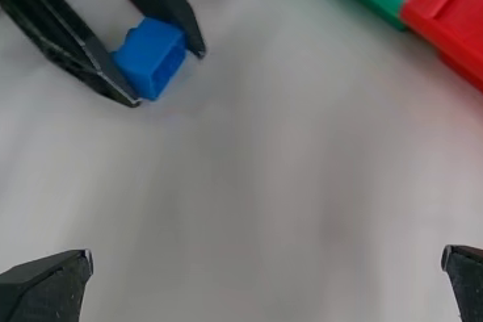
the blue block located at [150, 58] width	2.3 cm
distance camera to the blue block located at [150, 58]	20.4 cm
